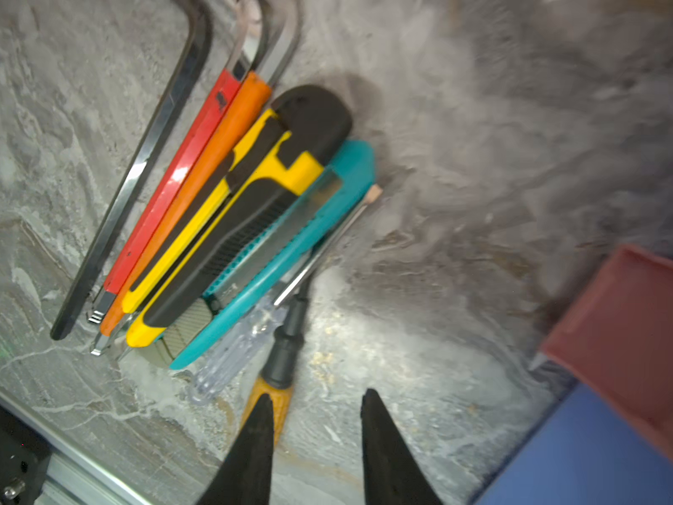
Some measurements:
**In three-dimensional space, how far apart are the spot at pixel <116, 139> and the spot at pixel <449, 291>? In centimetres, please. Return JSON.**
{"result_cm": 18.3}

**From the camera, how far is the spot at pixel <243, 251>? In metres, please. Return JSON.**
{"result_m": 0.127}

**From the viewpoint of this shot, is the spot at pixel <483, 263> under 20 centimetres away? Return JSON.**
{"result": true}

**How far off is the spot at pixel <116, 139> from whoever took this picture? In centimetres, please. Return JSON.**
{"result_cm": 13.9}

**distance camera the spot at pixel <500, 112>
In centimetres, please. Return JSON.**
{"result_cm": 11.7}

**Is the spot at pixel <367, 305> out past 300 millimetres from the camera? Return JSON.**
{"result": false}

